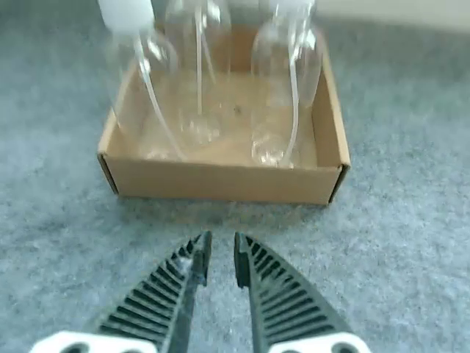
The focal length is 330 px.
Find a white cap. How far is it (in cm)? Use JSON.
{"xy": [125, 16], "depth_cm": 14.3}
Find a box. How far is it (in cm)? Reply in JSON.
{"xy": [221, 174], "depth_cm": 20.5}
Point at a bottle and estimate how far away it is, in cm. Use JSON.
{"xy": [286, 88], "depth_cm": 30.5}
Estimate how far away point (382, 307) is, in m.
0.188
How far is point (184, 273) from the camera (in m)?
0.101
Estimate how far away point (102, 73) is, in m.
0.316
